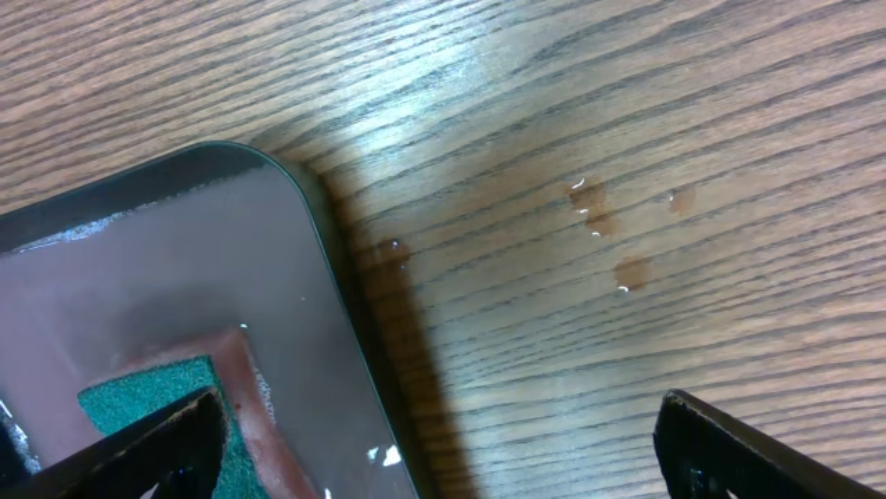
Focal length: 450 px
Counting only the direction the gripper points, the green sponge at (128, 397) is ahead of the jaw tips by 2 in.
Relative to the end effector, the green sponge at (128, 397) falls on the left.
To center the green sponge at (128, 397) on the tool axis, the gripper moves 5 in to the left and 2 in down.
